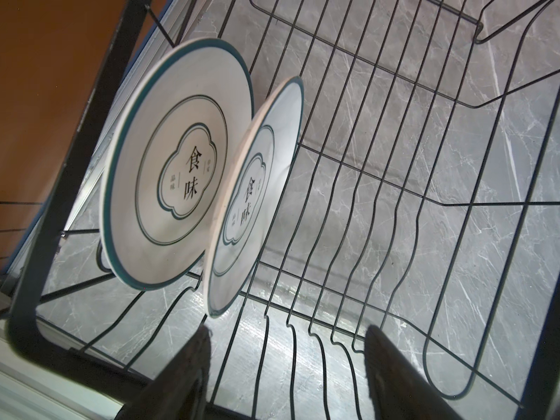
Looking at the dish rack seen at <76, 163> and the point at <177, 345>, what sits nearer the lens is the dish rack seen at <76, 163>.
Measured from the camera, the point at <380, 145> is 29 centimeters away.
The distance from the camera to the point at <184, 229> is 21 centimeters.
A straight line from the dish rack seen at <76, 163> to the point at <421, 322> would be 37 centimeters long.
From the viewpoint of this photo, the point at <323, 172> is 29 centimeters away.
